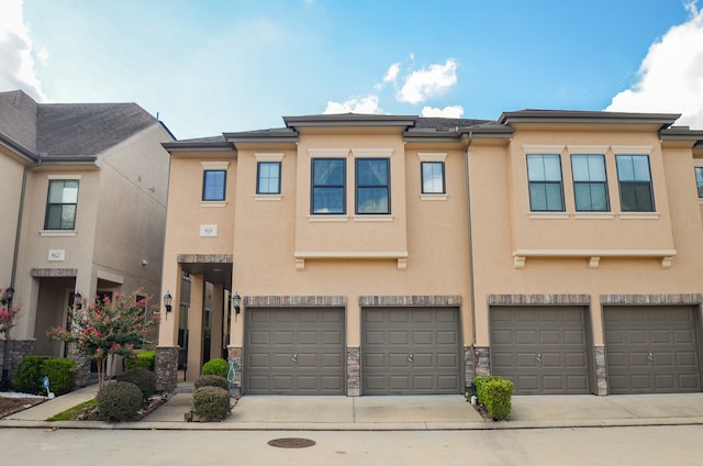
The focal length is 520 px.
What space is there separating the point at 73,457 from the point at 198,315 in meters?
7.61

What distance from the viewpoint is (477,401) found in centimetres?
1174

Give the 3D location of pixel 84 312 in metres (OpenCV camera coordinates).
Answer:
(-6.14, 1.83, 11.96)

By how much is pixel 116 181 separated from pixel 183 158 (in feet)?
11.0

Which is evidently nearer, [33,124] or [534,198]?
[534,198]

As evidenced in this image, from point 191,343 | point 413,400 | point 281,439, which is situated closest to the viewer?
point 281,439

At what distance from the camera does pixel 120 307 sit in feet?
38.2

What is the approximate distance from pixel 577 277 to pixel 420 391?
15.9 feet

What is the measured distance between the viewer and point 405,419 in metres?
11.0

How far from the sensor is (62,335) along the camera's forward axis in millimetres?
11414

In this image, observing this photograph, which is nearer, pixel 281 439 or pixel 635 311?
pixel 281 439

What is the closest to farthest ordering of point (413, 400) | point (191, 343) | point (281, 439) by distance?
point (281, 439)
point (413, 400)
point (191, 343)

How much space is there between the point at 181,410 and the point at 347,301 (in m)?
4.54

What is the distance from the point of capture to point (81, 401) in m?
12.2

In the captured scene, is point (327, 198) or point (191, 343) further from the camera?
point (191, 343)

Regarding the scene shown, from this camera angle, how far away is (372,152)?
1341 centimetres

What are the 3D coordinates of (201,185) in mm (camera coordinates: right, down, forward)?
(-4055, -1292, 14102)

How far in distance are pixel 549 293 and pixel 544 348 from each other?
1.37 metres

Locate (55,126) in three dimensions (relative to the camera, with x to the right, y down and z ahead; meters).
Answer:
(-9.89, -3.54, 17.42)

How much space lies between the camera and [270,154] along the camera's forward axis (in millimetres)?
13734

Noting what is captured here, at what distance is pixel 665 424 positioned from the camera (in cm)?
1066

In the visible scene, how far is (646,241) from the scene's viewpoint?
12.9 meters

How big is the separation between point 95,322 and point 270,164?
5.66 metres
